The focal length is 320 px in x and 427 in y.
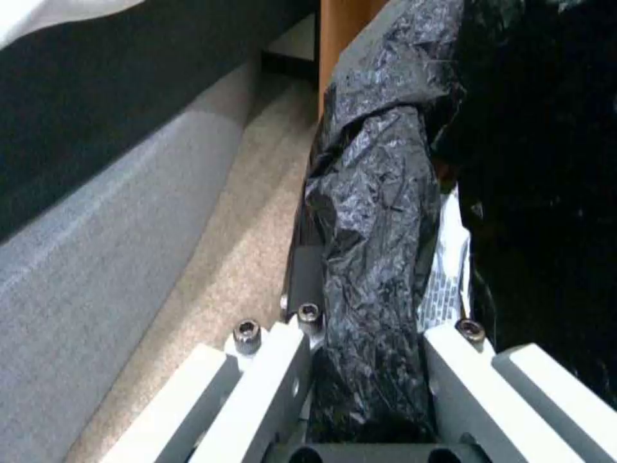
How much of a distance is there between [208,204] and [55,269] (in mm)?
286

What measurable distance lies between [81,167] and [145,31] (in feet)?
0.402

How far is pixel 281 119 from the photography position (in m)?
0.825

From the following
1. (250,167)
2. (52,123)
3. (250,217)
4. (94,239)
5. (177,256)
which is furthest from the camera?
(250,167)

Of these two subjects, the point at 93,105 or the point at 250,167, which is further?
the point at 250,167

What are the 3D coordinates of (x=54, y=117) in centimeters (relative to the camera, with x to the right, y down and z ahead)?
(-22.1, -7.6, 27.1)

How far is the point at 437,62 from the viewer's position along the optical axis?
12.8 centimetres

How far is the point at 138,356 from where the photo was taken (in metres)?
0.416

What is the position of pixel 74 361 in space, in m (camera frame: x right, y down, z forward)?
(-0.247, 0.101, 0.329)

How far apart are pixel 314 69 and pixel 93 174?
2.497 ft

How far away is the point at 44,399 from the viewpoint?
30.4 centimetres

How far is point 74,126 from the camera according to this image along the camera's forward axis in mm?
291

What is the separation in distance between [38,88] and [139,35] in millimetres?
104

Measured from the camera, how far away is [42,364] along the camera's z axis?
298 millimetres

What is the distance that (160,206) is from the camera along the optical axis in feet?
1.411

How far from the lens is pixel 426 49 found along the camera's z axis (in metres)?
0.128

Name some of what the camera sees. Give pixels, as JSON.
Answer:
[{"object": "black bag liner", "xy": [380, 257]}]

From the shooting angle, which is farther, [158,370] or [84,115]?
[158,370]
